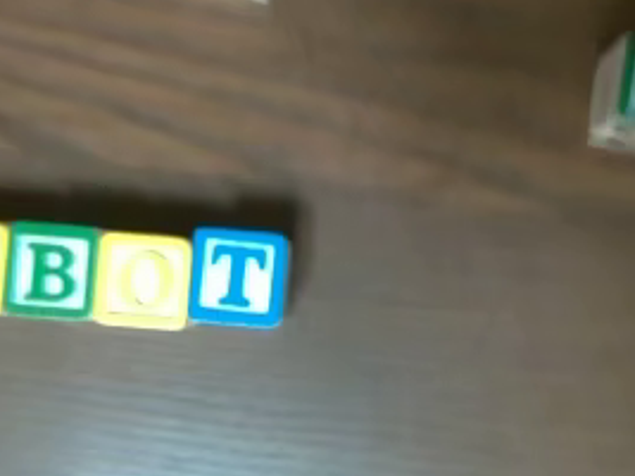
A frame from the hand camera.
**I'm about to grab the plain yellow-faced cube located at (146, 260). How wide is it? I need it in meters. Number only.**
0.029

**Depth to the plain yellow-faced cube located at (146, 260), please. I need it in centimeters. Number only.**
24.9

